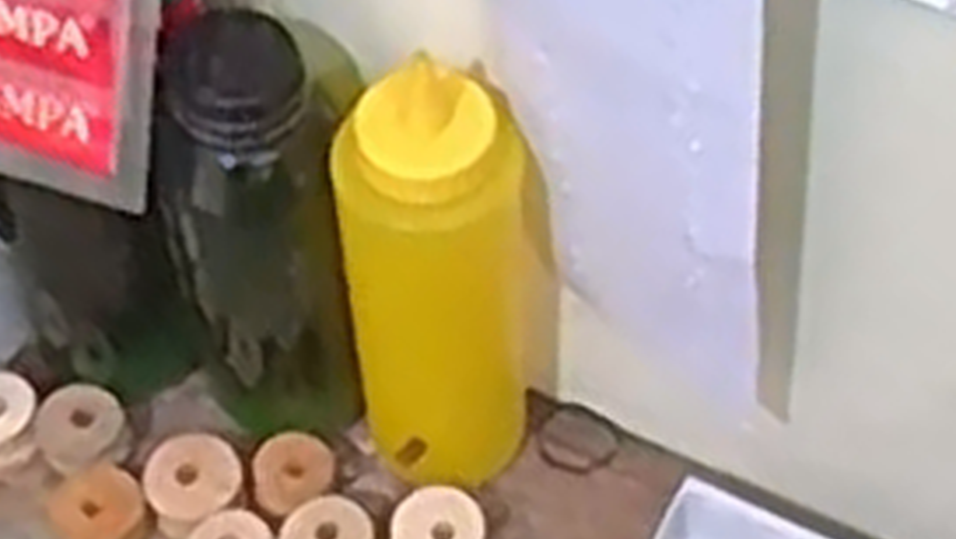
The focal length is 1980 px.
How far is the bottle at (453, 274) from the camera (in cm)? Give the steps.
Opposite edges: (418, 56), (481, 487)
Physical size ≈ 15.0 cm
Apparent size = sqrt((481 - 418)^2 + (487 - 56)^2) = 436 px
Depth = focal length * physical size / apparent size = 1980 * 15.0 / 436 = 68.1 cm
